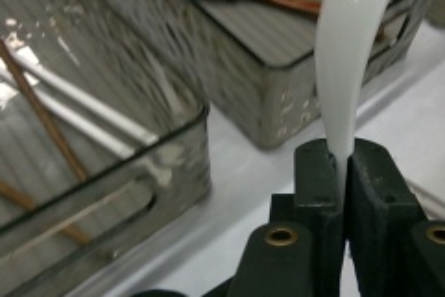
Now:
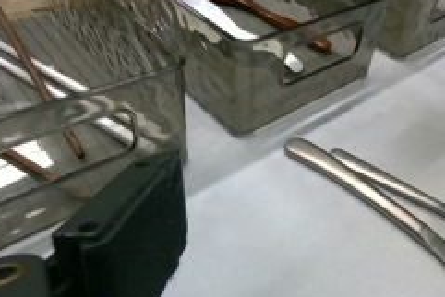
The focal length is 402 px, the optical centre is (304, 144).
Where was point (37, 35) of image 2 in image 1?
[15, 10]
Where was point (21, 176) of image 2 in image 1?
hidden
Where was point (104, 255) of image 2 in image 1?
on the gripper
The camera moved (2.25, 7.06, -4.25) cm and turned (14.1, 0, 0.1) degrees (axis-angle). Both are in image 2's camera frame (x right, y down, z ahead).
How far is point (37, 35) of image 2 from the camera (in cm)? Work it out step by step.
Match in image 1: (15, 10)
Lens distortion: small
Corrected for the turn = (15, 10) rotated by (-14.1, 0, -0.1) degrees = (29, 114)
Disparity in y = 114 - 35 = 79 px
Pixels from centre = 114 - 144 = -30 px
Depth = (focal length * move down - pixels from centre * move ahead) / disparity = (402 * 7.06 - (-30) * (-4.25)) / 79 = (2838.12 - 127.5) / 79 = 2710.62 / 79 = 34.3 cm
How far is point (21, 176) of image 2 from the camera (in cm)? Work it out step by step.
Match in image 1: hidden, so can't triangulate
Estimated depth ~ 23.3 cm
